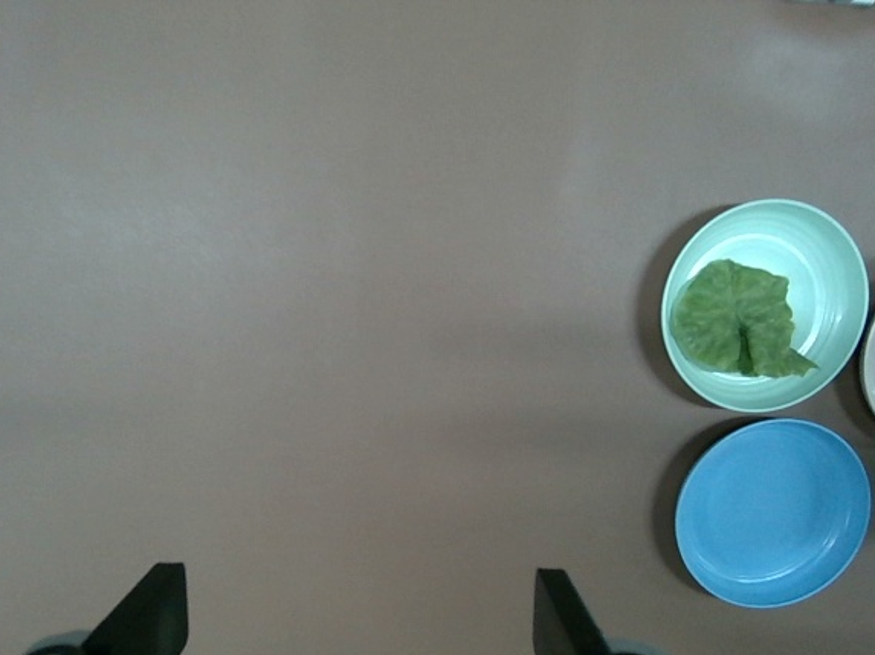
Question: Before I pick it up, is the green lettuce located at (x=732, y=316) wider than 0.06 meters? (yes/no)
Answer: yes

